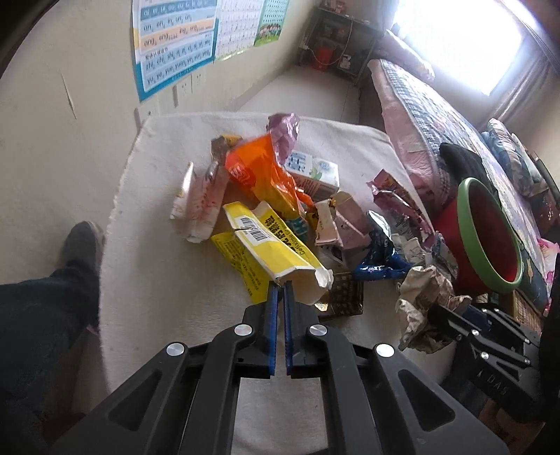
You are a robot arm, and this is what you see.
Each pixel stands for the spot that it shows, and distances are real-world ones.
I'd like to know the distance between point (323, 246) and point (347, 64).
2353 millimetres
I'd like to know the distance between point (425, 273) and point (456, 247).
244 millimetres
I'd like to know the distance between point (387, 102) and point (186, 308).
1020 millimetres
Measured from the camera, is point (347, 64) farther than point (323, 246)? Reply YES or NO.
YES
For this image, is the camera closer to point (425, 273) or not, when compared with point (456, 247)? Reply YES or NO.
YES
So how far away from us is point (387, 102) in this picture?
727 millimetres
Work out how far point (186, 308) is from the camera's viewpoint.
201 millimetres
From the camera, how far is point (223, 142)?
257 millimetres
